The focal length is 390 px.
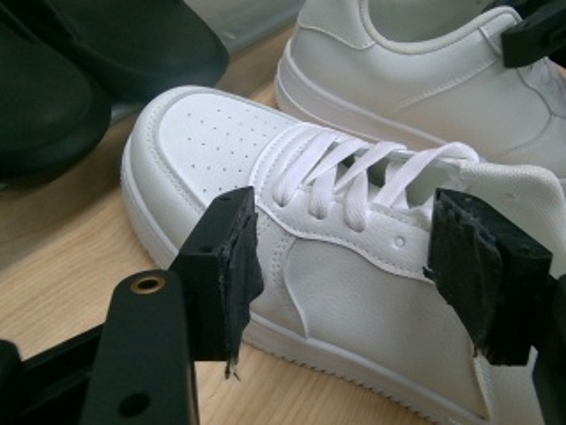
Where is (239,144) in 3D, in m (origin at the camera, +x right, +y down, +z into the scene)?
(-0.019, -0.031, 0.175)

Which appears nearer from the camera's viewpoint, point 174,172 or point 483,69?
point 174,172

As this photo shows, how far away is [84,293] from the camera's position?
7.34 inches

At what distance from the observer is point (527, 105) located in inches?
9.09

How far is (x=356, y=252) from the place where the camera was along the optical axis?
0.471 ft

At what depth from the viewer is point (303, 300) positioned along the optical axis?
0.509 ft

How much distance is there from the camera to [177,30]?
0.250 m

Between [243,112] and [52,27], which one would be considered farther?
[52,27]

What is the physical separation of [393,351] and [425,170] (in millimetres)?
74

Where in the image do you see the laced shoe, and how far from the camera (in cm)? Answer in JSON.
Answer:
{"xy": [329, 266], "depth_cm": 14.9}

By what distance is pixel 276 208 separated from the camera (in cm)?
15.5

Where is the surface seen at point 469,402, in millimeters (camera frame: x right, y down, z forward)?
(75, 76, 148)

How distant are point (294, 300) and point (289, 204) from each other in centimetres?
3.9

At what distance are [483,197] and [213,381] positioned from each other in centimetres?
14.2

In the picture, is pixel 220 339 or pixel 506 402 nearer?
pixel 220 339

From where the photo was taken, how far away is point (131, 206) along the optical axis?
0.189 meters

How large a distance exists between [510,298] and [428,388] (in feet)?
0.334

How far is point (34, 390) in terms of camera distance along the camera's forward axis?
0.063 m
